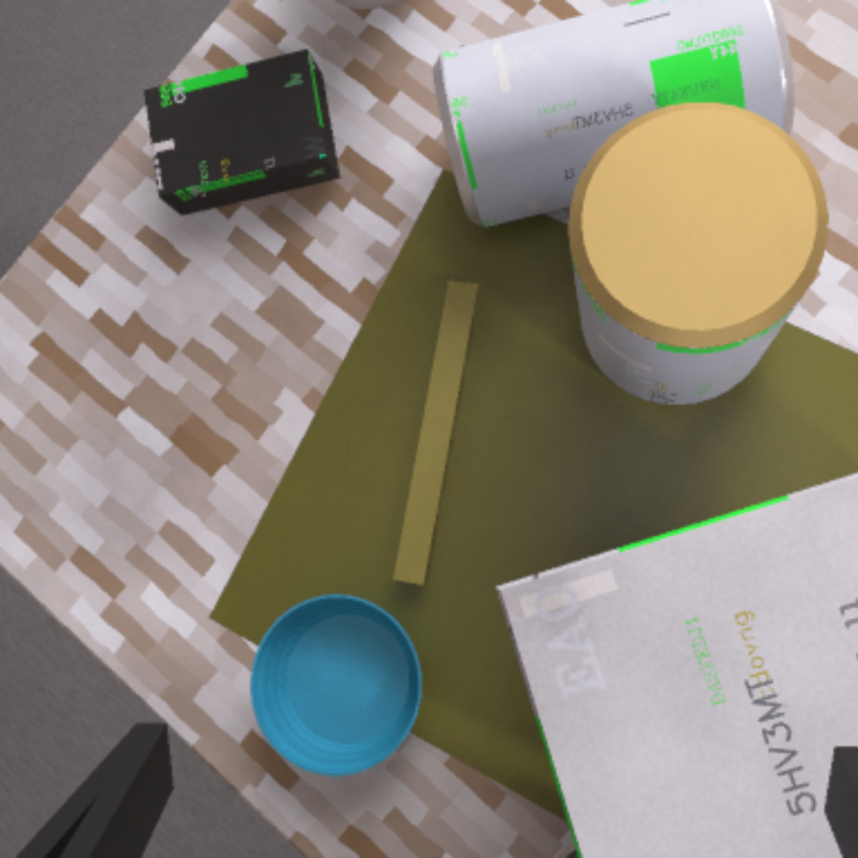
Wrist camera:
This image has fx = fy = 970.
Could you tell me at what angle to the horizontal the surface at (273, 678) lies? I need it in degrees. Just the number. 64
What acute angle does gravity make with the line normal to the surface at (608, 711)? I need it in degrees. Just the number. 0
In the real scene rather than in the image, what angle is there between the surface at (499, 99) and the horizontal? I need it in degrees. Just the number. 6
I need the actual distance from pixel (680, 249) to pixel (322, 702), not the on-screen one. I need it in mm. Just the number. 224
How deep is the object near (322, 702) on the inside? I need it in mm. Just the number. 17
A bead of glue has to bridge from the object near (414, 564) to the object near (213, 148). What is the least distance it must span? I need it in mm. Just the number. 69
